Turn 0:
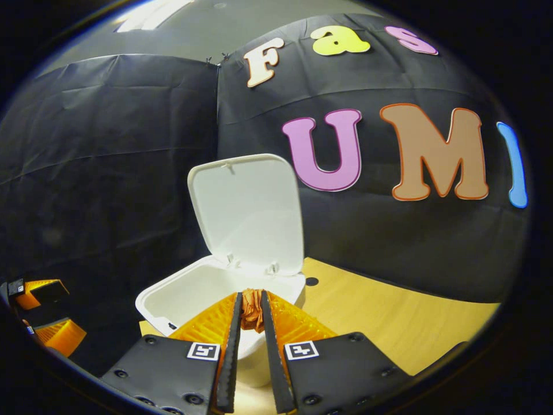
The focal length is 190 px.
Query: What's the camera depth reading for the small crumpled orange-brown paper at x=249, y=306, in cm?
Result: 12.5
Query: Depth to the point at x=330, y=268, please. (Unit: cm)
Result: 64.7
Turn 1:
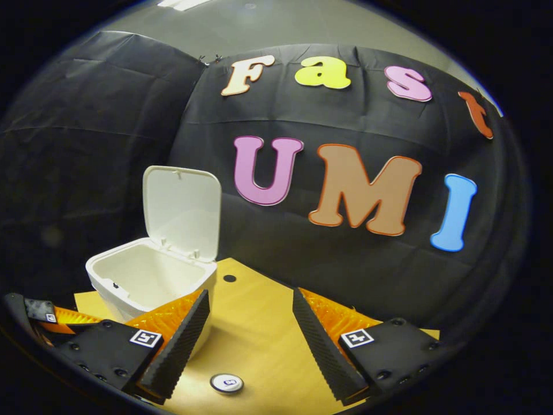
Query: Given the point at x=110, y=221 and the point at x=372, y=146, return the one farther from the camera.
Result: point at x=110, y=221
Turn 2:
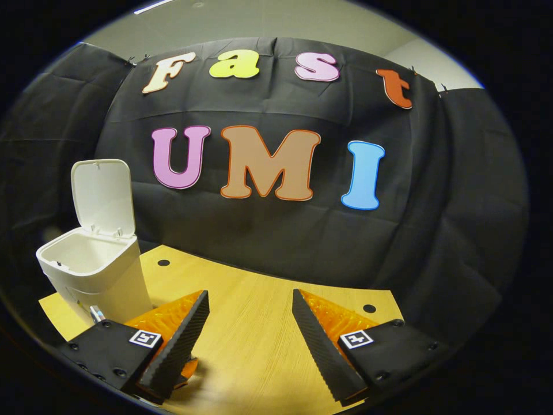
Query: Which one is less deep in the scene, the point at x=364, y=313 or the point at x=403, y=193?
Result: point at x=364, y=313
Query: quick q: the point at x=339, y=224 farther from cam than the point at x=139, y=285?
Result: Yes.
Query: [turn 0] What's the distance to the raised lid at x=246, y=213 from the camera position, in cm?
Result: 23.8
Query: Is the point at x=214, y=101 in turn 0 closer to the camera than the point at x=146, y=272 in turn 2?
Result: No.
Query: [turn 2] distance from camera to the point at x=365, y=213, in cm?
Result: 67.7
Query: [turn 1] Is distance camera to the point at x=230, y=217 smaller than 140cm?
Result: Yes.
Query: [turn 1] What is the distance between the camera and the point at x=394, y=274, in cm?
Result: 51.3
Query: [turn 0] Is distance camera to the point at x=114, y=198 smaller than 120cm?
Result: Yes.
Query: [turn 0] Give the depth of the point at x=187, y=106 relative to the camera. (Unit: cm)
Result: 76.9
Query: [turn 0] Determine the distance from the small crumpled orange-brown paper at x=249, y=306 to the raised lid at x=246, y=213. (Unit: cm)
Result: 13.9
